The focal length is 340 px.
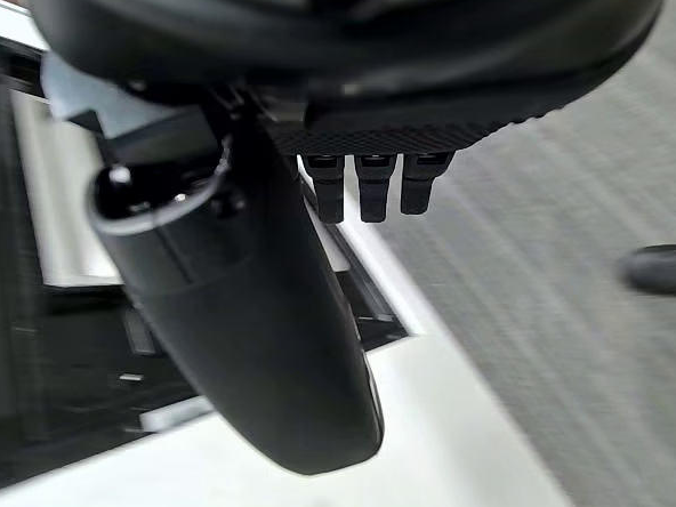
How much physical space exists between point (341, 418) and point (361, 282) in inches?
20.62

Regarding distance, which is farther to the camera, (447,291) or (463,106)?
(447,291)

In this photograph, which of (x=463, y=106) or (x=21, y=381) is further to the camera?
(x=21, y=381)

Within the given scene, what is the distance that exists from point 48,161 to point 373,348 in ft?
1.467

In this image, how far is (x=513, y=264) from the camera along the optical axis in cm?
56.8

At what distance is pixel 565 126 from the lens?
0.526m

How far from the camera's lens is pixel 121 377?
0.931ft

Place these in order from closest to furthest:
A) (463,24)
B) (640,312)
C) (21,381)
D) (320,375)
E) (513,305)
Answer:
(463,24)
(320,375)
(21,381)
(640,312)
(513,305)

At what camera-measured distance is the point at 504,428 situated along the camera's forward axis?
56.4 centimetres

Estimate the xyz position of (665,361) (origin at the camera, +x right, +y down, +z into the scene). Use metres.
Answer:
(0.449, 0.148, 0.450)

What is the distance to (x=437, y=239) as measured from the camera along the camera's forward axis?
649mm

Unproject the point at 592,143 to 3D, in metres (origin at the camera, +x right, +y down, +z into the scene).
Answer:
(0.384, -0.167, 0.505)

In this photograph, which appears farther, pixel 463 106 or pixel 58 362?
pixel 58 362

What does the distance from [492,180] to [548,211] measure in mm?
104

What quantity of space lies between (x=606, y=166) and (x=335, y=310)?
23.66 inches

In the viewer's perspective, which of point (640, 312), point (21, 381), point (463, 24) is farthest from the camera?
point (640, 312)

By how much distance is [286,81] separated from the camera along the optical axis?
1.79 inches

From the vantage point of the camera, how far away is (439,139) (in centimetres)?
7.3

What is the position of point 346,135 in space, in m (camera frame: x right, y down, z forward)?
(0.002, -0.024, 0.070)

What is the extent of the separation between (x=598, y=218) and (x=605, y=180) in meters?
0.056

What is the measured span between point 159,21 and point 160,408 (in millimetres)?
310

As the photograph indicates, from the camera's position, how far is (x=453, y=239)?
2.067 feet

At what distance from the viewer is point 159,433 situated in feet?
0.877
